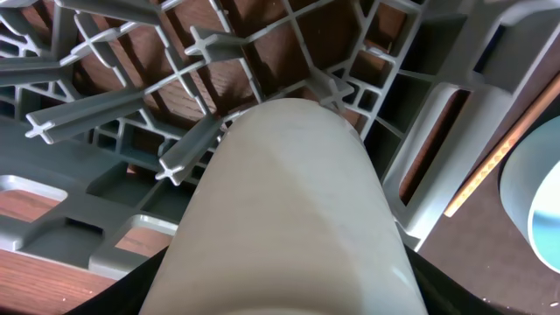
Q1. Tell me how far it is between the spot at pixel <361, 21> and the small cup seen at <289, 220>. No need to be exact. Reply in plain English.
A1. I'd say 145 mm.

Q2. Along the viewing direction, how far away is the small cup seen at <289, 220>? No need to be exact. Reply in plain English.
A2. Roughly 66 mm from the viewpoint.

Q3. What's the range from the camera to the spot at pixel <361, 21>? No need to be exact. Reply in plain English.
A3. It's about 166 mm away.

